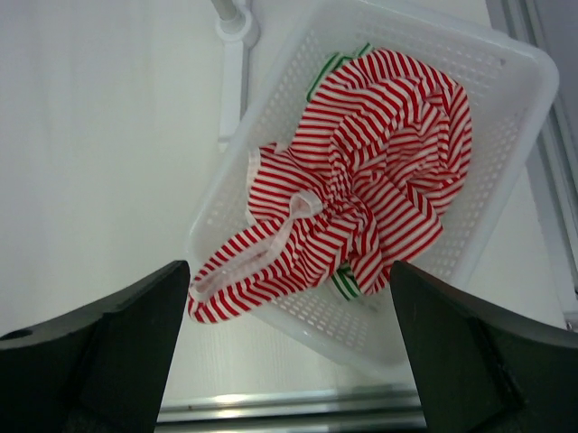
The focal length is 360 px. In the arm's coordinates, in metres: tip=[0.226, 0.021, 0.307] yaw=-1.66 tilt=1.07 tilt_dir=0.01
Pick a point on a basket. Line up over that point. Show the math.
Basket: at (508, 77)
Spot straight below the gripper: (334, 279)
Gap right in the picture: about 0.185 m
Gap up in the picture: about 0.198 m
Picture right, in the arm's axes = (cos(yaw), sin(yaw)) = (cos(-1.66), sin(-1.66)) = (-0.089, -0.996)
Picture up, in the arm's axes = (-sin(yaw), cos(yaw)) = (0.996, -0.089)
Move = gap right * picture right + gap up * picture up = 0.185 * (-0.089, -0.996) + 0.198 * (0.996, -0.089) = (0.181, -0.202) m
Target = tip + move = (0.226, 0.021) + (0.181, -0.202) = (0.407, -0.181) m
Distance to move = sqrt(0.181^2 + (-0.202)^2) = 0.271 m
Lined up already (within 0.02 m)? 0.271 >= 0.02, so no
